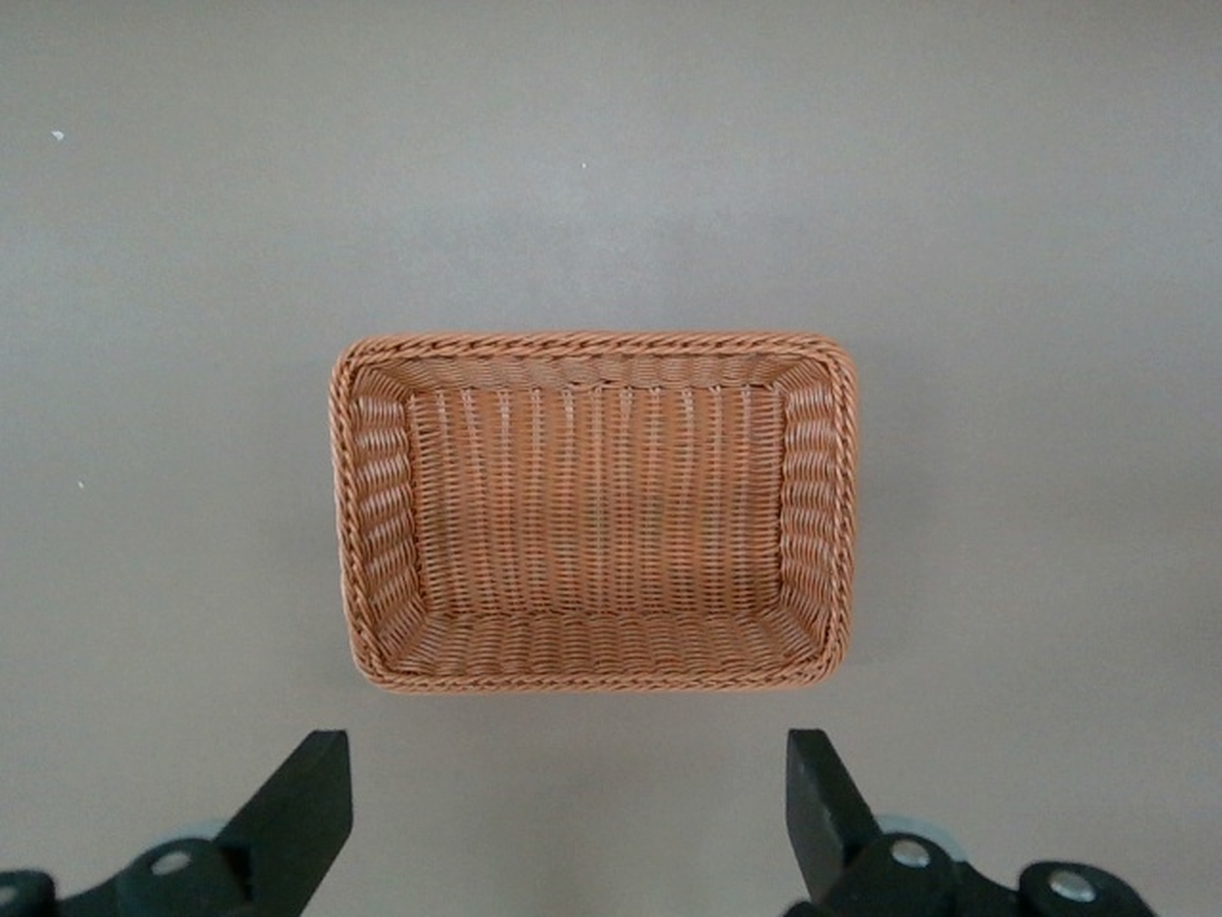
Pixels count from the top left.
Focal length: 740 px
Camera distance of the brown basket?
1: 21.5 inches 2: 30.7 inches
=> 1: 21.5 inches
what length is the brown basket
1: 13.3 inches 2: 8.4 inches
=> 1: 13.3 inches
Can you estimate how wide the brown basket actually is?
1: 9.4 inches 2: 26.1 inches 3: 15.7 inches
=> 1: 9.4 inches
